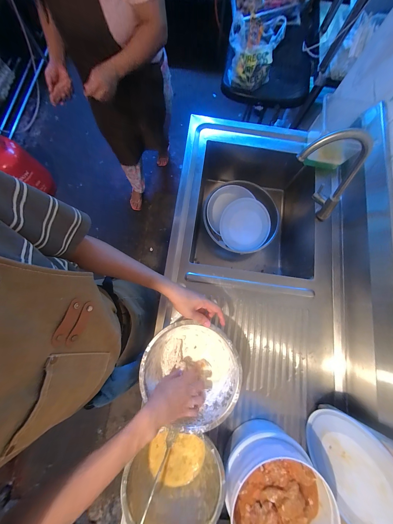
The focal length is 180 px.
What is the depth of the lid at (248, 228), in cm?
74.0
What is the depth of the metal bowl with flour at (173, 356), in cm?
47.2
